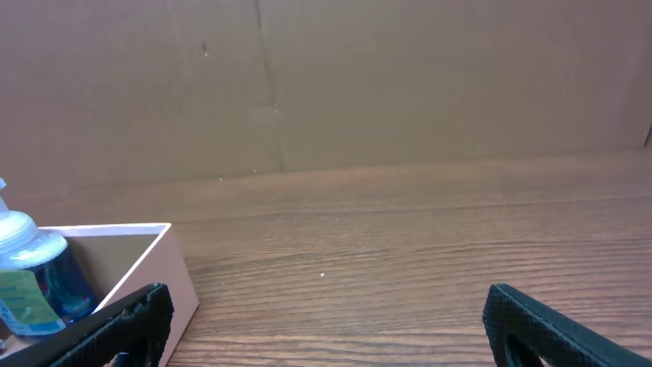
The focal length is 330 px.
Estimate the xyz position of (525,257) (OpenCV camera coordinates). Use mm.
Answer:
(224, 84, 364)

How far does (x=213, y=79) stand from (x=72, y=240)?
349 mm

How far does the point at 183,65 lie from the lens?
0.563 metres

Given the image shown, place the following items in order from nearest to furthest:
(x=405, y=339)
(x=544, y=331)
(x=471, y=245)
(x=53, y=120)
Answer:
1. (x=544, y=331)
2. (x=405, y=339)
3. (x=471, y=245)
4. (x=53, y=120)

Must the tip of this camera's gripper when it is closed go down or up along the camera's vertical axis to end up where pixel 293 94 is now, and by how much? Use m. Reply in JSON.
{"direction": "up", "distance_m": 0.188}

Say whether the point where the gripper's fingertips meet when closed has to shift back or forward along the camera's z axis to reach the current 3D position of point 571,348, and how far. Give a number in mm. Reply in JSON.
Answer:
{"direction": "back", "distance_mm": 32}

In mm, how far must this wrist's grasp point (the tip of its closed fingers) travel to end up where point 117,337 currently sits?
51

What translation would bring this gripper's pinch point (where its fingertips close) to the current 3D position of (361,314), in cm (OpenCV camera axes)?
(3.7, 9.2, 22.1)

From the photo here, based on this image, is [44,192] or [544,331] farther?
[44,192]

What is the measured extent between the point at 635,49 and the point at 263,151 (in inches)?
25.13

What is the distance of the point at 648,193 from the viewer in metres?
0.455

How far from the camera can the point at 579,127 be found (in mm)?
582

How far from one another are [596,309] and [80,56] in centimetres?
78.6

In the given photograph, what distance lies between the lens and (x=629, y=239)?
0.375 metres

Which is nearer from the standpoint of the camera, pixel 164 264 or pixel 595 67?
pixel 164 264

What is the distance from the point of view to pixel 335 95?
1.887 ft

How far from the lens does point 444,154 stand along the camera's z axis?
2.014 ft

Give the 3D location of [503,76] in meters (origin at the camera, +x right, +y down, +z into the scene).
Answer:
(0.303, -0.176, 0.550)

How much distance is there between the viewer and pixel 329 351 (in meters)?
0.284

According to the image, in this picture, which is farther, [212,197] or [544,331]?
[212,197]

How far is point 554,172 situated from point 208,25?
0.612 meters

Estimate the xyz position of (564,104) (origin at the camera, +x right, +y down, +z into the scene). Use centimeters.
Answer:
(41.8, -13.4, 56.6)

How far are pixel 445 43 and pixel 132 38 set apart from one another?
515mm

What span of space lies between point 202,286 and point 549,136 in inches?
24.45

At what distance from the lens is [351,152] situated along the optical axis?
24.39 inches

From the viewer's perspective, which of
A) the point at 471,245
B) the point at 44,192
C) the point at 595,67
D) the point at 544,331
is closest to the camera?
the point at 544,331

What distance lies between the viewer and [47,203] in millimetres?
617
